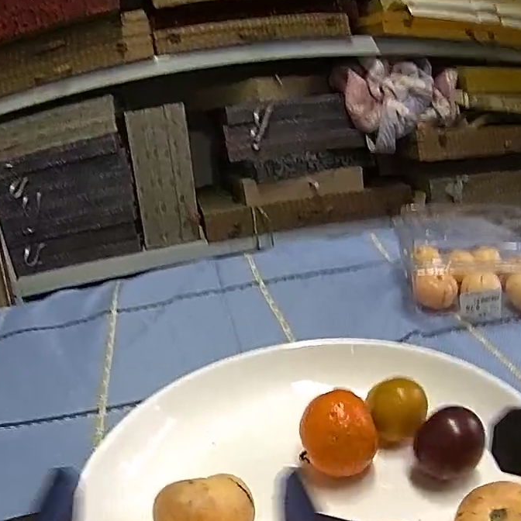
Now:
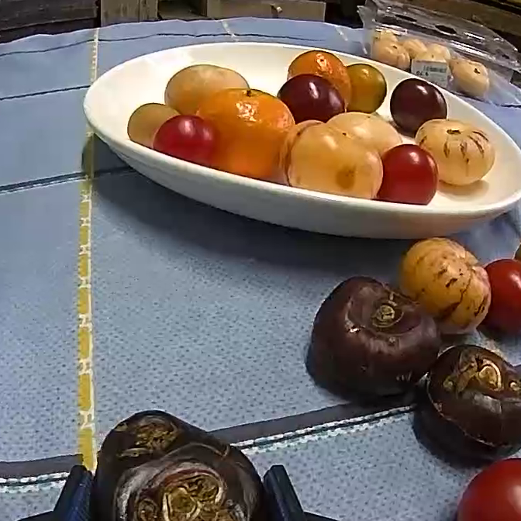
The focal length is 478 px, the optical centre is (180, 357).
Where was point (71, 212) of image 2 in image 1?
out of view
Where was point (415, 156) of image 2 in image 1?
out of view
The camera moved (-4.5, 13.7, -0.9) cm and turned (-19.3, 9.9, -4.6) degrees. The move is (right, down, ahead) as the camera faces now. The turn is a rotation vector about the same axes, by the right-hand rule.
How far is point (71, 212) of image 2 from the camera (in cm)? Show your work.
In image 1: out of view, so can't triangulate
Depth ~ 21.5 cm
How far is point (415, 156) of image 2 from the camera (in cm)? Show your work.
In image 1: out of view, so can't triangulate
Depth ~ 17.9 cm
